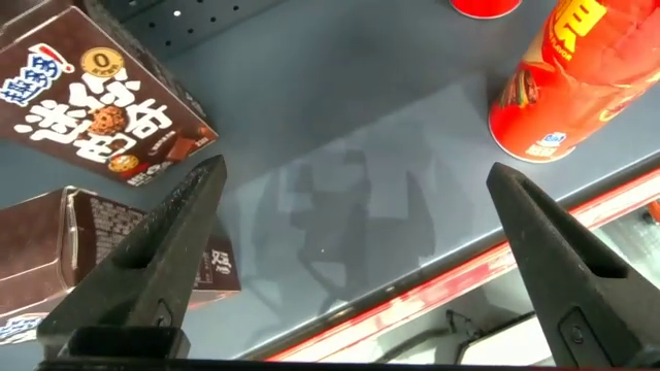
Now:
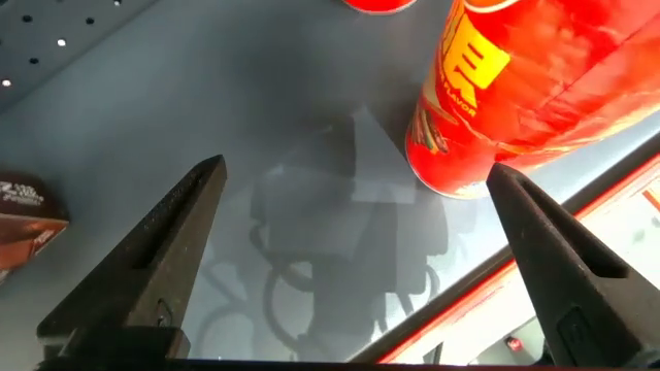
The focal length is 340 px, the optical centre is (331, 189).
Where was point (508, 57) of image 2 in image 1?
[605, 9]
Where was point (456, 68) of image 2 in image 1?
[565, 24]
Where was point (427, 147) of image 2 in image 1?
[516, 104]
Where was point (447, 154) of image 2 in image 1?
[535, 103]
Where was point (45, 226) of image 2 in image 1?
[207, 135]
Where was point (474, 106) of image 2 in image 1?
[572, 51]
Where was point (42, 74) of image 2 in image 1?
[214, 33]
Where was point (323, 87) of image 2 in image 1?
[429, 67]
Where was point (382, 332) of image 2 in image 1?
[455, 248]
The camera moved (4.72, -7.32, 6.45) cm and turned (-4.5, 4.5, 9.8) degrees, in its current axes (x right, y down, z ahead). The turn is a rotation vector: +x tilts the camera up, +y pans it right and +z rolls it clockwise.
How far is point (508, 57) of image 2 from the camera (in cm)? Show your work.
In image 1: (605, 9)
Lens distortion: small
Without the rotation = (605, 9) rotated by (4.5, -4.5, -9.8) degrees = (540, -58)
Disparity in y = -58 - 57 = -115 px
Pixels from centre = -58 - 189 = -247 px
Depth = (focal length * move down - pixels from centre * move ahead) / disparity = (340 * (-7.32) - (-247) * 6.45) / (-115) = (-2488.8 - (-1593.15)) / (-115) = -895.65 / (-115) = 7.8 cm
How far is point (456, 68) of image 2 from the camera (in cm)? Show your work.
In image 1: (565, 24)
Lens distortion: small
Without the rotation = (565, 24) rotated by (4.5, -4.5, -9.8) degrees = (504, -37)
Disparity in y = -37 - 68 = -105 px
Pixels from centre = -37 - 189 = -226 px
Depth = (focal length * move down - pixels from centre * move ahead) / disparity = (340 * (-7.32) - (-226) * 6.45) / (-105) = (-2488.8 - (-1457.7)) / (-105) = -1031.1 / (-105) = 9.8 cm
